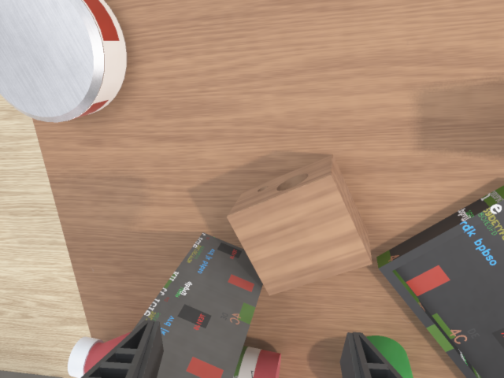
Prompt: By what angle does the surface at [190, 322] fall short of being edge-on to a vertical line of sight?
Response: about 0 deg

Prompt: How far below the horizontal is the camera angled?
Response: about 66 deg

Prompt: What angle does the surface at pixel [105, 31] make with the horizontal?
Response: about 90 deg

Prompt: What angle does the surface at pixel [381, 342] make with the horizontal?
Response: about 87 deg

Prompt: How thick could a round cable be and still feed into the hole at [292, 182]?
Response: about 21 millimetres

